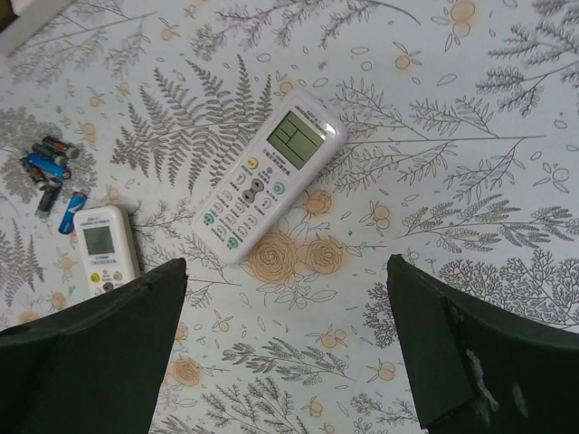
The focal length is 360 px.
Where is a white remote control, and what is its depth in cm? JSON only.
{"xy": [286, 154], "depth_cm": 23.4}
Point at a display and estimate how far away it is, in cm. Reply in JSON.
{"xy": [292, 137], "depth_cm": 23.3}
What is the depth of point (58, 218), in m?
0.334
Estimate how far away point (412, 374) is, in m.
0.119
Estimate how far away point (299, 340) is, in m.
0.278
